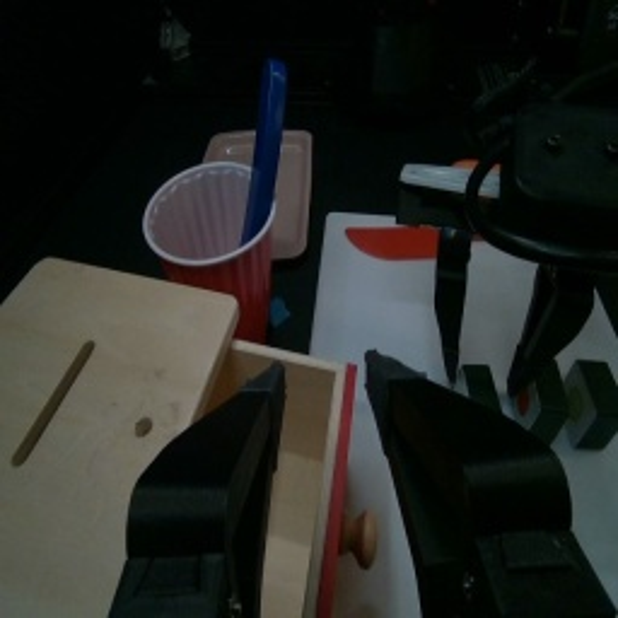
Input: The spot at pixel (x=131, y=199) is how far from the camera? Use metres. Number only.
Output: 0.458
Input: What's the depth to the spot at pixel (x=558, y=481)? Use metres. Number only.
Output: 0.071
Input: How much distance lies between the spot at pixel (x=177, y=525) and the flat pink tray near (x=290, y=158), point to point? Use metres. Number only.
Output: 0.456
Input: depth of the pale wooden box near (x=121, y=363)
Use metres. Number only.
Output: 0.193
Input: Looking at this photo, what's the depth of the red cup? Use metres. Number only.
Output: 0.319
